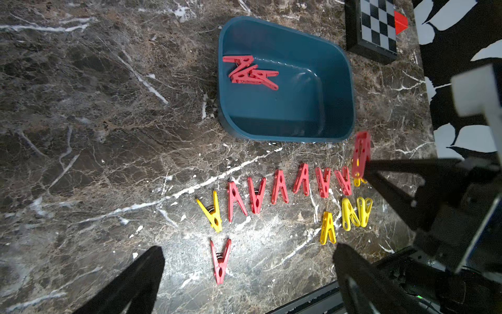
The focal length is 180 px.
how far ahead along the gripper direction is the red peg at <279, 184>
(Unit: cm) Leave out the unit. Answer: 18.4
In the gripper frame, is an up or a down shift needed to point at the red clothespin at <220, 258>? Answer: down
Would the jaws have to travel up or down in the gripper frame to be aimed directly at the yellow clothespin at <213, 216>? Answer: down
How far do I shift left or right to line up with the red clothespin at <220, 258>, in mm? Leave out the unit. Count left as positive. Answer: 39
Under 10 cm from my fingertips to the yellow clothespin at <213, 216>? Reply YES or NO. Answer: NO
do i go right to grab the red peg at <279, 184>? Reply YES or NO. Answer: YES
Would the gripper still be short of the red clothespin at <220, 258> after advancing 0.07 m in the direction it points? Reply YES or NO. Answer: YES
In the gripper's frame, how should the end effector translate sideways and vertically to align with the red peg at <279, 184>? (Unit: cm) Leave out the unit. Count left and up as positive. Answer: (-5.7, -9.5)
